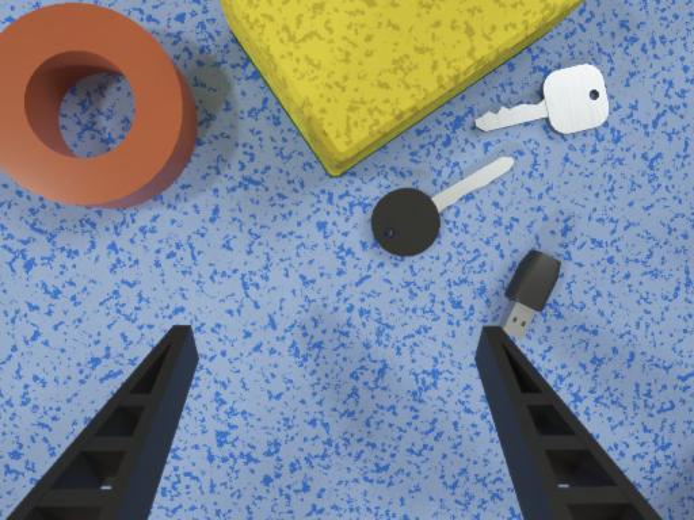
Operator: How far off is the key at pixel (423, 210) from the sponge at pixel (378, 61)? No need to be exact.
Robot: roughly 6 centimetres
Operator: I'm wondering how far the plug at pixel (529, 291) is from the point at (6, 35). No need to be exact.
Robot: roughly 18 centimetres
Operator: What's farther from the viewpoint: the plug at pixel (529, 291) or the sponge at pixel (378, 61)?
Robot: the plug
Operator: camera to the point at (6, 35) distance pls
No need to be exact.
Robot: roughly 14 centimetres
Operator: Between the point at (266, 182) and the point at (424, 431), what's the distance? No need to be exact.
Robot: roughly 11 centimetres
